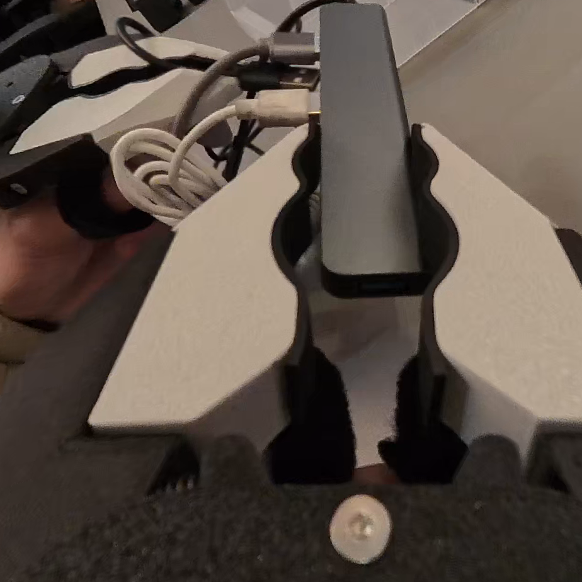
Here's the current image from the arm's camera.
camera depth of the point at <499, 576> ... 5.1 centimetres
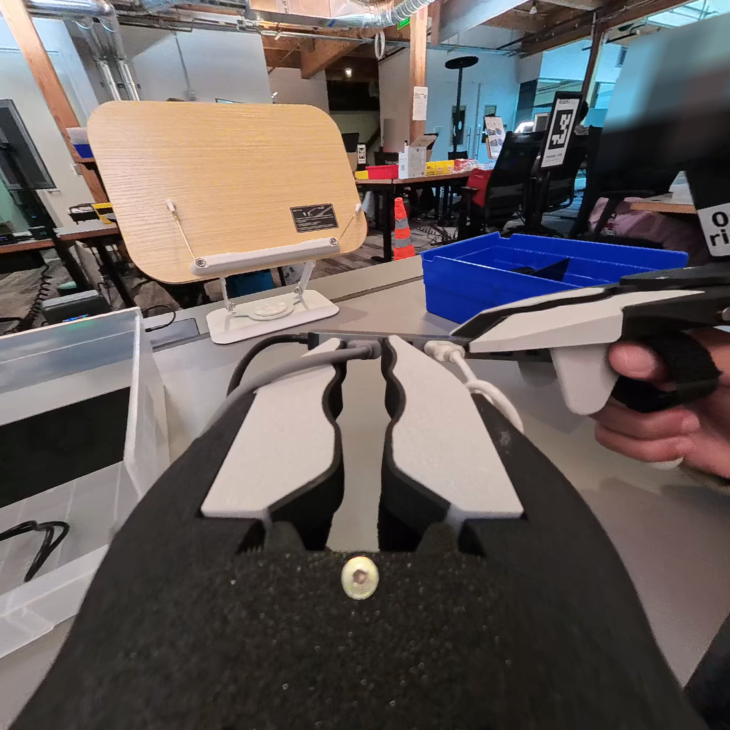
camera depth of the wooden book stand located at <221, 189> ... 43.2 centimetres
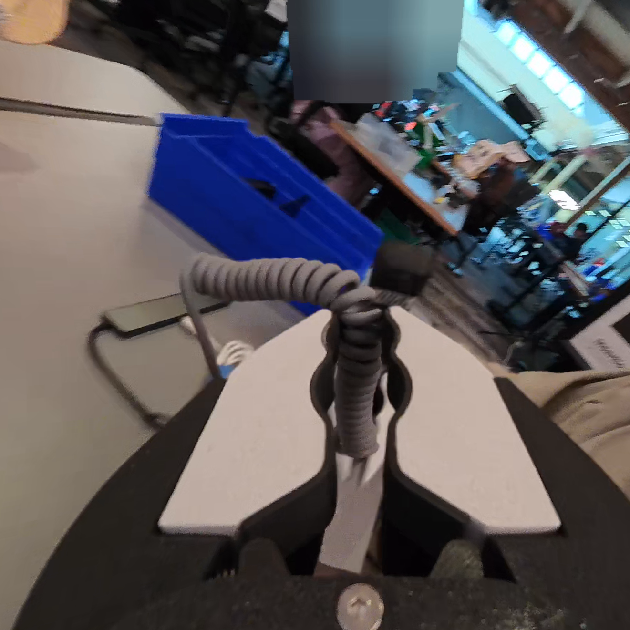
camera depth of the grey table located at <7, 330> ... 30.5 centimetres
